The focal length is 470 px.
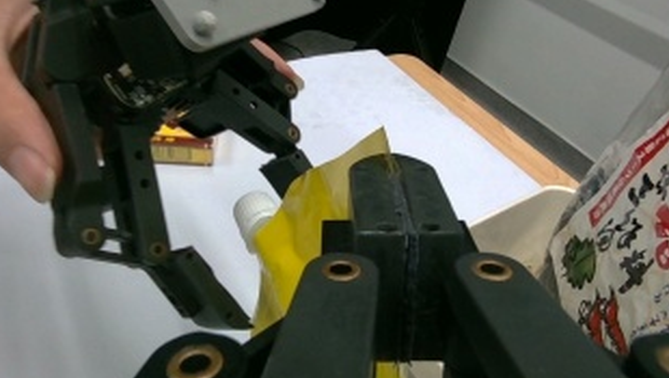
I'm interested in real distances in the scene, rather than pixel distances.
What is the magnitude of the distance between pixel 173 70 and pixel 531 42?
1532 millimetres

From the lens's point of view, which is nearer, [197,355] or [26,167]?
[197,355]

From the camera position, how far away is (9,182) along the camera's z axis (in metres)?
0.371

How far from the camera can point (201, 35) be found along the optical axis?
136mm

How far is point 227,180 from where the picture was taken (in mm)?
402

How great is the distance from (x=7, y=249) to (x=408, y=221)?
0.341 m

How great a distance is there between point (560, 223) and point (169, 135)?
0.307 meters

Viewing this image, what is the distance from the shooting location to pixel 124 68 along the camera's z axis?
0.525 ft

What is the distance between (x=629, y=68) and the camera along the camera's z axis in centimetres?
124.5

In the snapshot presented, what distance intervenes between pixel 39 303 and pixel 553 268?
0.314 meters

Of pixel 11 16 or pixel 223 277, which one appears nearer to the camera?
pixel 11 16

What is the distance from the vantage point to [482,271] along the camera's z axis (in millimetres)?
73

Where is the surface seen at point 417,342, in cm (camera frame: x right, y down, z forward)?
(1.5, 2.6, 8.2)

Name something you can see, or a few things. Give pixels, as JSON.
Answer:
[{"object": "yellow film", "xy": [305, 219]}, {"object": "cap", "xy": [253, 212]}]

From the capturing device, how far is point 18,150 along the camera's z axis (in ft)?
0.491

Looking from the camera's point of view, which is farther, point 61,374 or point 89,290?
point 89,290

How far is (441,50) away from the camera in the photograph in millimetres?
1564

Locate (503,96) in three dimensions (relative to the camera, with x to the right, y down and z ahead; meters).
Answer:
(0.602, -0.330, 1.628)
